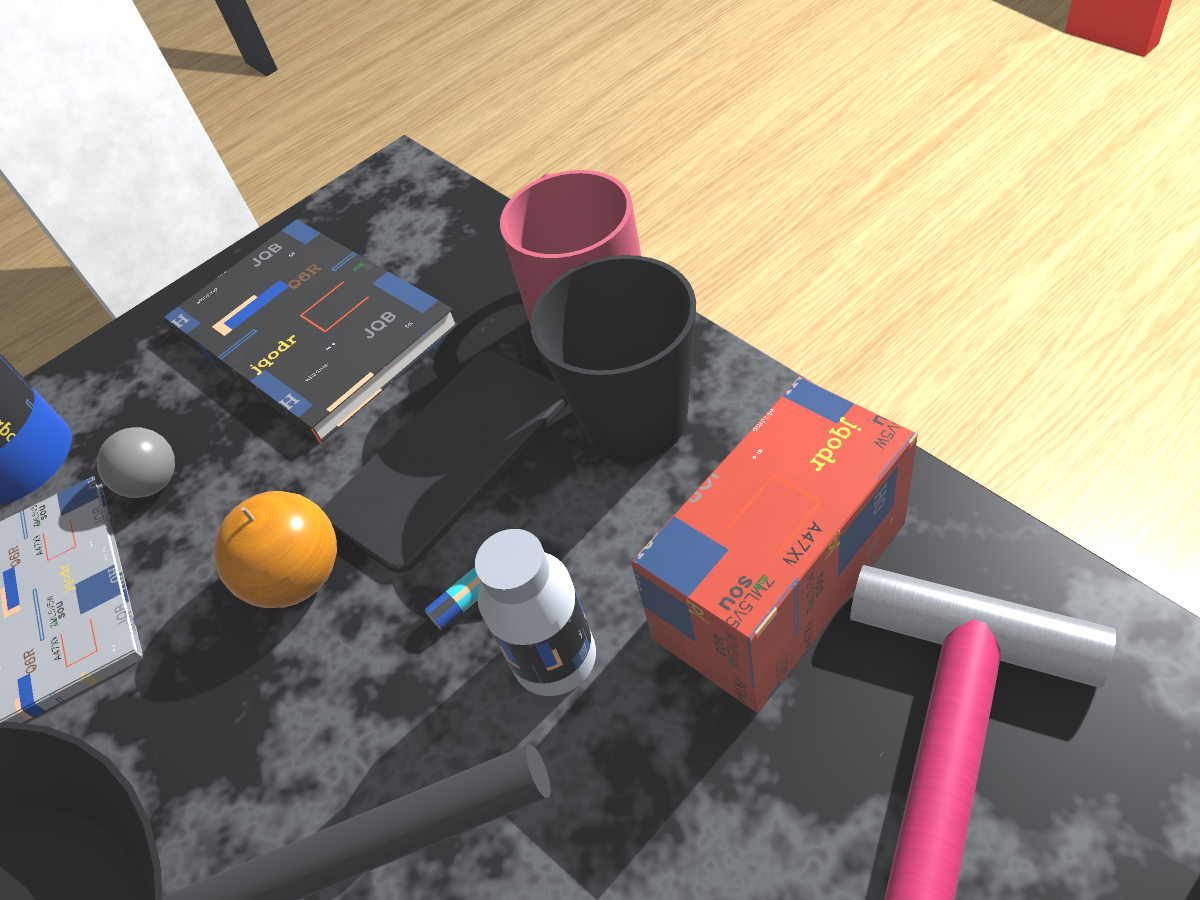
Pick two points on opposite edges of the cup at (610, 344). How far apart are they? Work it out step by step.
Real size ≈ 11.0 cm
Edges: (602, 453), (618, 255)
Apparent size = sqrt((618 - 602)^2 + (453 - 255)^2) = 199 px
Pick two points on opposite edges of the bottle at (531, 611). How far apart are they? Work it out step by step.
Real size ≈ 4.1 cm
Edges: (491, 632), (575, 590)
Apparent size = sqrt((575 - 491)^2 + (632 - 590)^2) = 94 px
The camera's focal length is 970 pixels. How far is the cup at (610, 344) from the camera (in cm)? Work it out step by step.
Distance = focal length * real size / apparent size = 970 * 11.0 / 199 = 53.6 cm
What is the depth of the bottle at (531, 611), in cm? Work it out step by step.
Distance = focal length * real size / apparent size = 970 * 4.1 / 94 = 42.3 cm
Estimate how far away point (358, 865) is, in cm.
38.5
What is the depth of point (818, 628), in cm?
46.4
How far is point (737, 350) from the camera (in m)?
0.592
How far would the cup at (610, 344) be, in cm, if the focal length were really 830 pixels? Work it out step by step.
Distance = focal length * real size / apparent size = 830 * 11.0 / 199 = 45.9 cm
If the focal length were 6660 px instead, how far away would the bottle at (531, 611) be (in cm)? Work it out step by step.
Distance = focal length * real size / apparent size = 6660 * 4.1 / 94 = 290.5 cm
